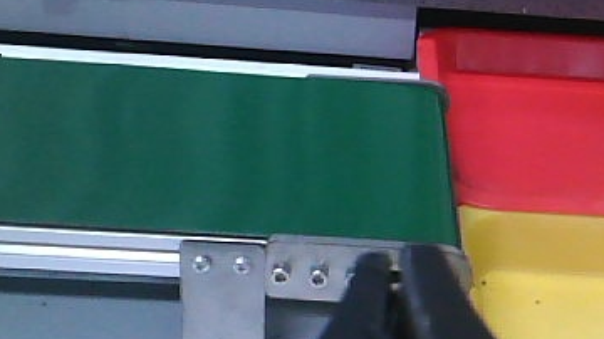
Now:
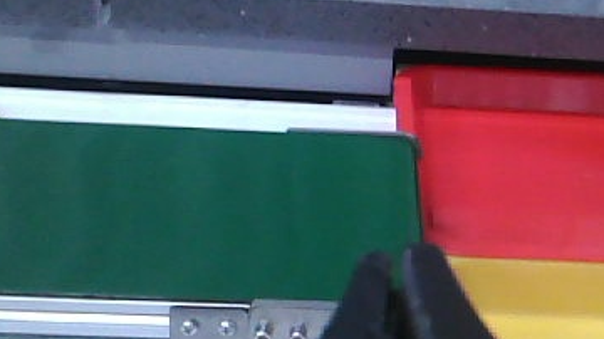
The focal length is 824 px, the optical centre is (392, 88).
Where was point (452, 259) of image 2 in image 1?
[480, 211]
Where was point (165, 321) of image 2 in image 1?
[175, 257]
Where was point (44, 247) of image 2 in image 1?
[48, 180]
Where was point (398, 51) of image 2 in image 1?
[422, 10]
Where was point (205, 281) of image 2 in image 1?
[219, 217]
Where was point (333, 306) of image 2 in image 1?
[356, 244]
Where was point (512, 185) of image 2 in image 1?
[541, 146]
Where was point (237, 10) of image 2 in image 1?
out of view
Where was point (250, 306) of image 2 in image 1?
[268, 241]
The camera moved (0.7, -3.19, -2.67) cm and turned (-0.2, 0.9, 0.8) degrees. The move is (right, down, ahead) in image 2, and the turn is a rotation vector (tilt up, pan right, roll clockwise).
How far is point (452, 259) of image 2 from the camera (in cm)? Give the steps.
Same point in image 1: (480, 211)
Lens distortion: small
Corrected for the turn = (480, 211) rotated by (0.2, -0.9, -0.8) degrees = (469, 207)
Parallax in y = 207 - 259 = -52 px
Pixels from centre = 207 - 88 = 119 px
Depth = (focal length × move down - pixels from centre × move ahead) / parallax = (824 × (-3.19) - 119 × (-2.67)) / (-52) = (-2628.56 - (-317.73)) / (-52) = -2310.83 / (-52) = 44.4 cm
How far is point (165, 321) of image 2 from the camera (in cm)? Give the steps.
Same point in image 1: (175, 257)
Lens distortion: small
Corrected for the turn = (175, 257) rotated by (0.2, -0.9, -0.8) degrees = (164, 258)
Parallax in y = 258 - 321 = -63 px
Pixels from centre = 258 - 88 = 170 px
Depth = (focal length × move down - pixels from centre × move ahead) / parallax = (824 × (-3.19) - 170 × (-2.67)) / (-63) = (-2628.56 - (-453.9)) / (-63) = -2174.66 / (-63) = 34.5 cm
